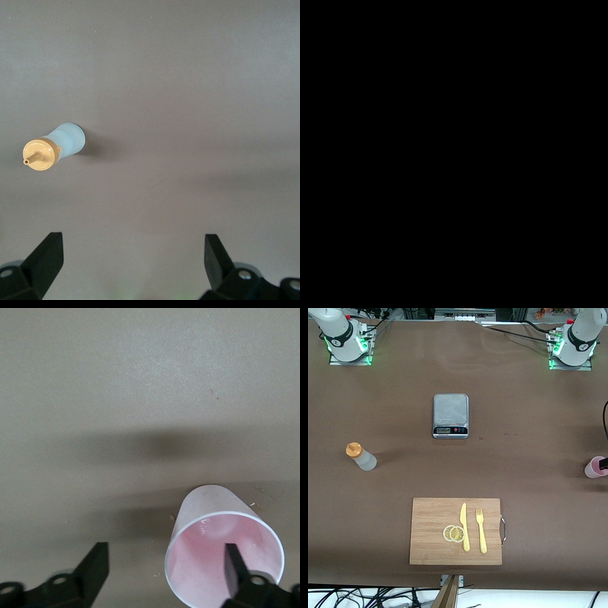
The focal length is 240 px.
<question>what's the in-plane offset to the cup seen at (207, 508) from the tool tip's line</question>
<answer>2.7 centimetres right and 3.3 centimetres up.</answer>
